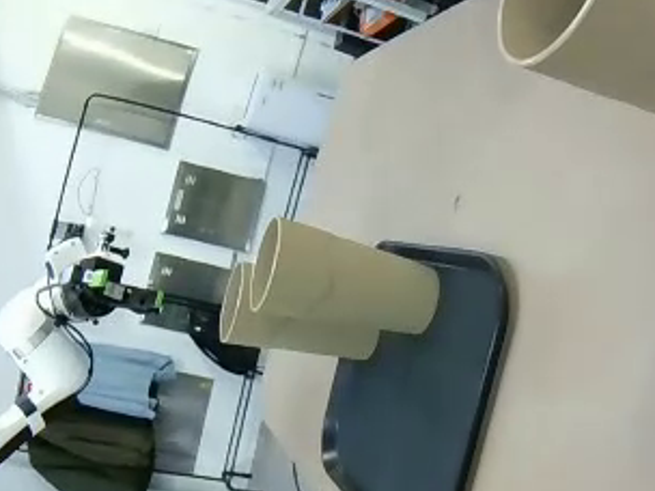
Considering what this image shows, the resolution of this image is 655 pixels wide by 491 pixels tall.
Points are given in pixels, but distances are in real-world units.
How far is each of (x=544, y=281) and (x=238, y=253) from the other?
4.069m

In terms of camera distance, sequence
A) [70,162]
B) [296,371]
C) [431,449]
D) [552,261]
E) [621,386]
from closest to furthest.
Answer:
[621,386] < [552,261] < [431,449] < [296,371] < [70,162]

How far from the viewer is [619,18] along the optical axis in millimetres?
274

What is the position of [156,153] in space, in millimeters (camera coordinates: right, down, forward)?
(-984, -538, 4432)

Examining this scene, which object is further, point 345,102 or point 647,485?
point 345,102

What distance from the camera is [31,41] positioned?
4273 mm

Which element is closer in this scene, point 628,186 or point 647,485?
point 647,485

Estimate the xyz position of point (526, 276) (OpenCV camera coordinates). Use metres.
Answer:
(0.147, 0.022, 0.569)

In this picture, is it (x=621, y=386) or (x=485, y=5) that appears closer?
(x=621, y=386)

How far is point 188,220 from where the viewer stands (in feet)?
14.697

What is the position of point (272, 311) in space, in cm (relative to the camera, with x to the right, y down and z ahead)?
(-4.7, 5.5, 66.5)

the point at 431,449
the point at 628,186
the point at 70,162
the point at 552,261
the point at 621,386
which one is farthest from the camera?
the point at 70,162

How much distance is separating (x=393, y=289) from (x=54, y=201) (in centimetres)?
397.6

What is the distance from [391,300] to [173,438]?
405.1 centimetres

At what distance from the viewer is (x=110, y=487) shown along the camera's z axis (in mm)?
4027

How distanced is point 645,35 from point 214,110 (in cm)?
435.6

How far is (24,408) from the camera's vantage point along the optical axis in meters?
1.182

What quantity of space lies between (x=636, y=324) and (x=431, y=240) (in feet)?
1.094

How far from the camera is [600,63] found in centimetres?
29.3

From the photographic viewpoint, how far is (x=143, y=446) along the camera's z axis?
13.383 ft

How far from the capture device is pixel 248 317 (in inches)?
30.04

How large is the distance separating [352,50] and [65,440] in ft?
8.268

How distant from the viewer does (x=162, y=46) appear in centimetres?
443.3
